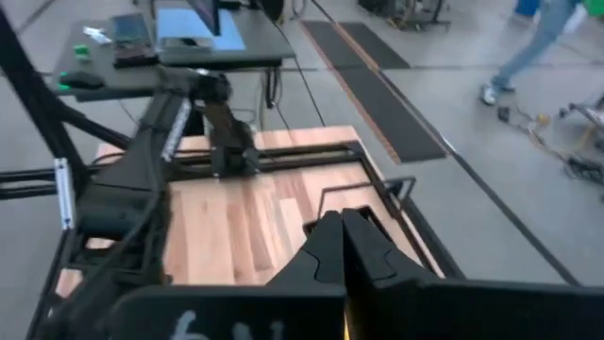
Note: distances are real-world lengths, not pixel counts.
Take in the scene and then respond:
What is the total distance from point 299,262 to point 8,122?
3154 mm

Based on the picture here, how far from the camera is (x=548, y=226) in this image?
202.6 cm

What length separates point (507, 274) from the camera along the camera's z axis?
5.625 ft

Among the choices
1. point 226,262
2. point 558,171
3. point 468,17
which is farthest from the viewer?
point 468,17

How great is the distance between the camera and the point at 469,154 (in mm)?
2544

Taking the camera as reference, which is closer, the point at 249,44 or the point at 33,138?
the point at 249,44

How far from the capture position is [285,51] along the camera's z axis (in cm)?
112.9

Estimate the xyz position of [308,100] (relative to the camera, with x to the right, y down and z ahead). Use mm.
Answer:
(18, -692, 2916)

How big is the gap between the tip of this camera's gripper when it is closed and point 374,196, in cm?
73.9

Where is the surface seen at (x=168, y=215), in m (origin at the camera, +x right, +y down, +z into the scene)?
(-0.140, 0.044, 0.308)

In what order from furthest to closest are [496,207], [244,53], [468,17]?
[468,17] > [496,207] > [244,53]

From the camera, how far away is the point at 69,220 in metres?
0.658

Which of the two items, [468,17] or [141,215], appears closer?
[141,215]

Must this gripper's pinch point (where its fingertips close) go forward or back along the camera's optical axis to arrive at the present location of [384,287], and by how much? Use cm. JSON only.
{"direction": "back", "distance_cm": 5.0}

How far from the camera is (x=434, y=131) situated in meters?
2.743

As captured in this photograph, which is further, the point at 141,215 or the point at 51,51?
the point at 51,51

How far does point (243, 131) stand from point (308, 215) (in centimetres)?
26.0

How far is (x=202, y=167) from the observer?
2.667ft

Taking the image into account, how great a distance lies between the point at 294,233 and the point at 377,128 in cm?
213.6

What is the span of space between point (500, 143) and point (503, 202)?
2.668 ft

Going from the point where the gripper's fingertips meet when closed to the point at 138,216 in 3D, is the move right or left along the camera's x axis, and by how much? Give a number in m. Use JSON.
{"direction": "left", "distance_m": 0.167}

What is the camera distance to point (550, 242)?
1924 millimetres

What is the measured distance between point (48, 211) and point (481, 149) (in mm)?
3160

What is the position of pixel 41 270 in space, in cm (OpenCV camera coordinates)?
(-132.4, 48.7, 150.0)

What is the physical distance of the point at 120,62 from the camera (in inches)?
41.18

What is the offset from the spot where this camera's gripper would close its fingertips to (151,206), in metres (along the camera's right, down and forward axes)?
(-0.157, 0.013, 0.178)

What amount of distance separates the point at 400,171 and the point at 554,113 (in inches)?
86.80
